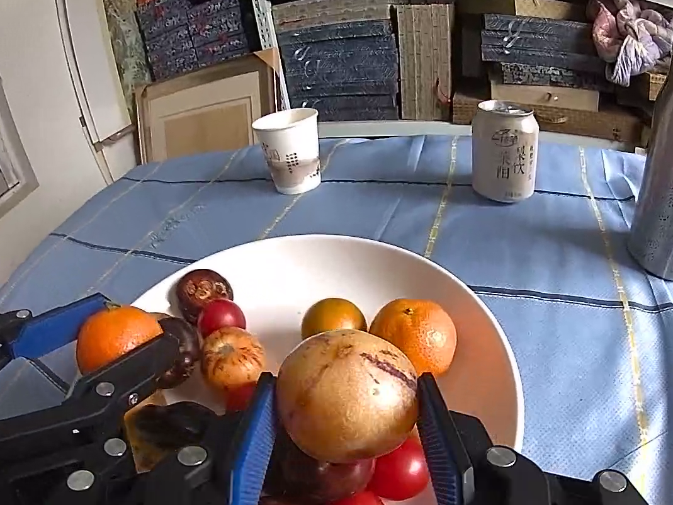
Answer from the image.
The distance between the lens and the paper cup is 15.2 in.
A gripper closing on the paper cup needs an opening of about 2.4 in.
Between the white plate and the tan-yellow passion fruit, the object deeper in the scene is the white plate.
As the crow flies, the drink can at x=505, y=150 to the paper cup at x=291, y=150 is 8.4 in.
